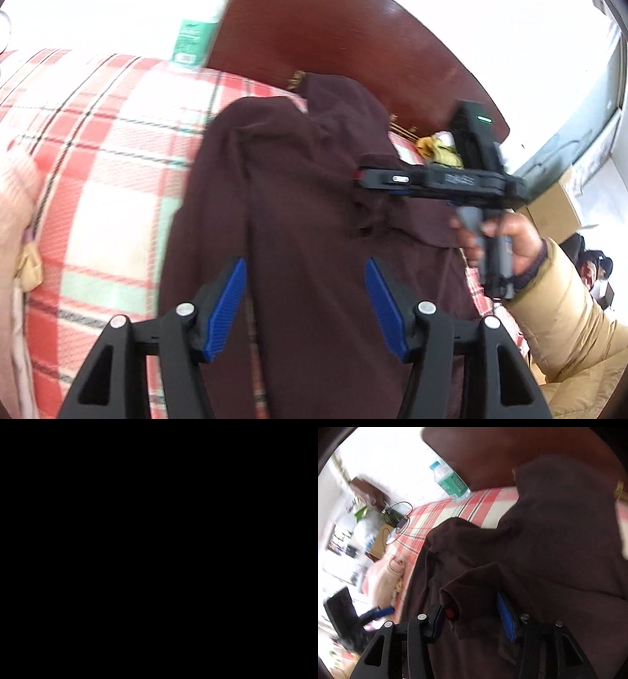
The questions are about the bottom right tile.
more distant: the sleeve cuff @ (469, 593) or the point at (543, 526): The point at (543, 526).
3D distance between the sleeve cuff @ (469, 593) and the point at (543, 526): 0.131m.
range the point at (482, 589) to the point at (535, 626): 0.059m.
